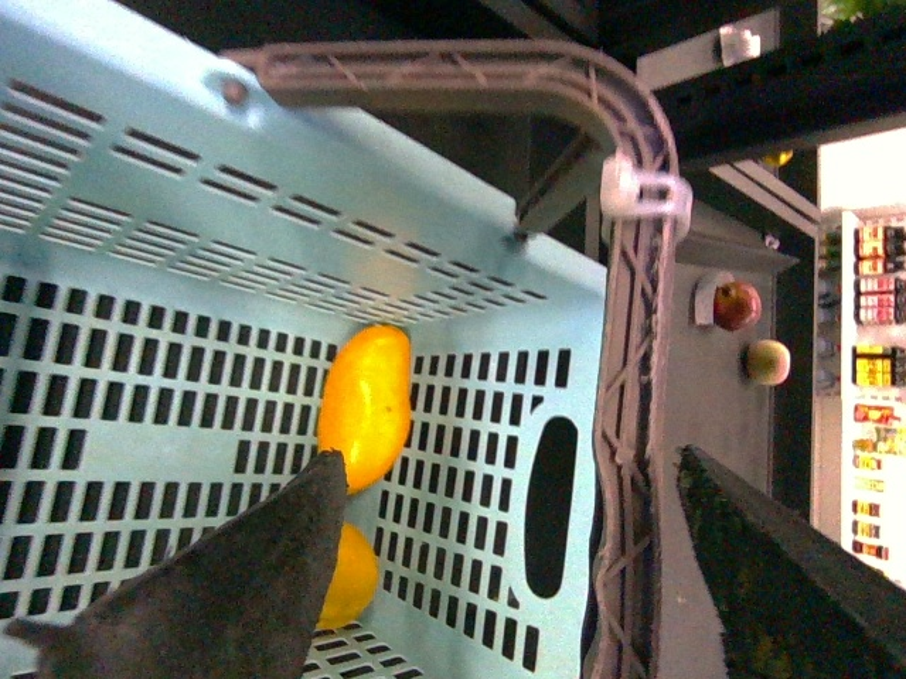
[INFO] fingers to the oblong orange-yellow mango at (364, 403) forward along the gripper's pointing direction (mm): 226
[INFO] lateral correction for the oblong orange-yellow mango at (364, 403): left
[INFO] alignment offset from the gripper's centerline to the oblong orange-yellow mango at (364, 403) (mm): left by 66; down by 149
